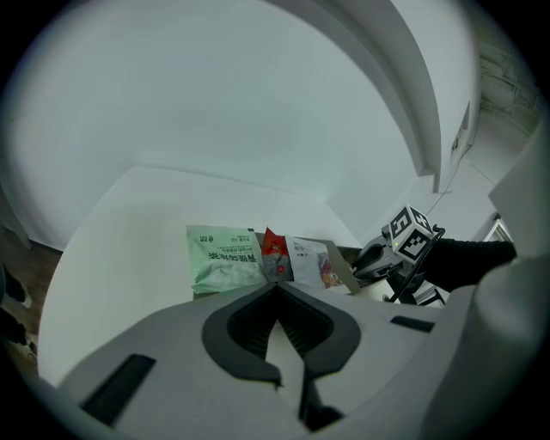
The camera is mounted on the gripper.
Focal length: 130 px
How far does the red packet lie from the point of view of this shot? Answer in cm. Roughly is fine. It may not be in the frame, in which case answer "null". It's about 17 cm away.
